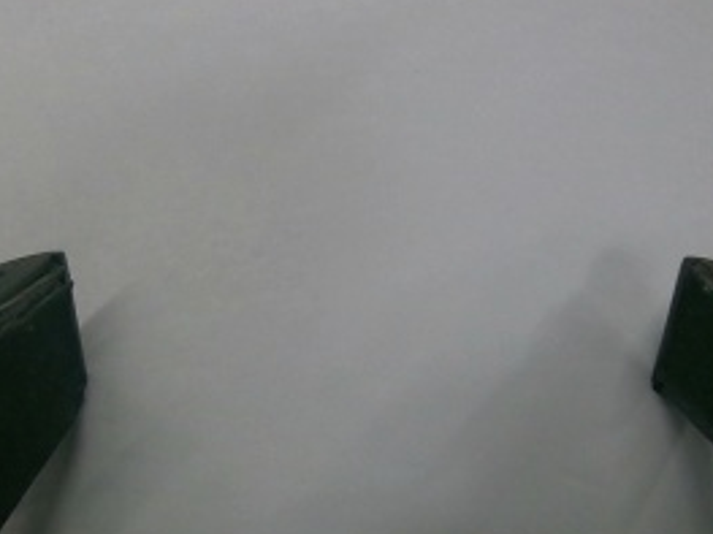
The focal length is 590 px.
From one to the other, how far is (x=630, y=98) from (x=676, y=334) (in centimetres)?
6.7

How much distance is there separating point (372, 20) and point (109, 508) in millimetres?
114

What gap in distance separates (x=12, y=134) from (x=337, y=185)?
66mm

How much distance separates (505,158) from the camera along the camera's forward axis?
0.12m

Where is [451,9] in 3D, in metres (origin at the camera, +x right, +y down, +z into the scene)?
(0.022, -0.060, 0.141)

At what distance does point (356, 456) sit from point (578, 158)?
0.08 metres

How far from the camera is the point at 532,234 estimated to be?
0.381 ft

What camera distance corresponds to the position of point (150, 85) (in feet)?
0.41

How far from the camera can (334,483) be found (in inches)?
3.63

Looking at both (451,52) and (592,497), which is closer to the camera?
(592,497)

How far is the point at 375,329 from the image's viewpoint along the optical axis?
105 mm

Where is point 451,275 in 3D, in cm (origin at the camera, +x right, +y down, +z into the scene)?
(1.8, 0.2, 11.1)

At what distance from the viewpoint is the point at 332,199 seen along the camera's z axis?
11.6cm

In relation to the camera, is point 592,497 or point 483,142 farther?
point 483,142

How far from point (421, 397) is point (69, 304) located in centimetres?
5.7

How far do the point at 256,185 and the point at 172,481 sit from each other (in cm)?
5.7

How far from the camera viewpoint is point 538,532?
0.09 metres

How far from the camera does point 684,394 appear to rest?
0.283ft

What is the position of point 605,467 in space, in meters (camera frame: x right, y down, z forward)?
(0.041, 0.033, 0.097)

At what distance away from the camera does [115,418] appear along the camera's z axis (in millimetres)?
85

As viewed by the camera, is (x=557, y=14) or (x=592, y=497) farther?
(x=557, y=14)
